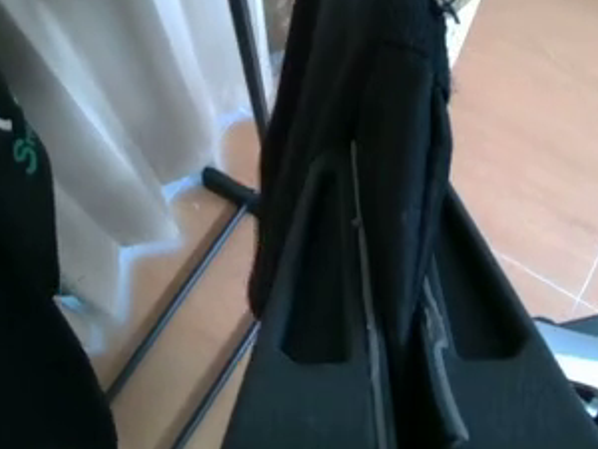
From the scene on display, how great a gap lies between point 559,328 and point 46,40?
848 millimetres

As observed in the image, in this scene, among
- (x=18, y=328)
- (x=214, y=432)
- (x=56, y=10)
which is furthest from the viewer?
(x=214, y=432)

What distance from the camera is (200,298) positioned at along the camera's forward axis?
1.308m

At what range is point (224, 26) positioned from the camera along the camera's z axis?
1140 millimetres

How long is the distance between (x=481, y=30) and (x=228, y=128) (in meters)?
0.648

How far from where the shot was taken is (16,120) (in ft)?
2.148

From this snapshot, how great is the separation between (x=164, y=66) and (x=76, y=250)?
1.164ft

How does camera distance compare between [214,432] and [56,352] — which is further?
[214,432]

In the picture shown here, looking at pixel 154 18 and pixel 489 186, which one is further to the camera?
pixel 489 186

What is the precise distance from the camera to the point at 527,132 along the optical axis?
142.0 centimetres

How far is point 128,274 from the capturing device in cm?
133.4

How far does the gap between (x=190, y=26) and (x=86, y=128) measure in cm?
24.5

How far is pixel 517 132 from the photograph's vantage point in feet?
4.663

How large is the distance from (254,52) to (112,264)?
2.162 feet

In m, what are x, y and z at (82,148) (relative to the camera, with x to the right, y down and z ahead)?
(-0.311, -0.111, 0.947)

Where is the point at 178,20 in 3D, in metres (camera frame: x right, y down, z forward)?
(-0.183, -0.312, 0.985)

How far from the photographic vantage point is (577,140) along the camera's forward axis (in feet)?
4.615

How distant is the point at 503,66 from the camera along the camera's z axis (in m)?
1.481

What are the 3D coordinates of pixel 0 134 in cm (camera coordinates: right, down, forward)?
(-25.2, -7.7, 55.7)

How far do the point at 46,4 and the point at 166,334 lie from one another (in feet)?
2.379

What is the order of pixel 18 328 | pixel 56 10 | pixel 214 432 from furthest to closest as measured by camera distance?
1. pixel 214 432
2. pixel 56 10
3. pixel 18 328

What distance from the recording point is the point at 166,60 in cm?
101.5
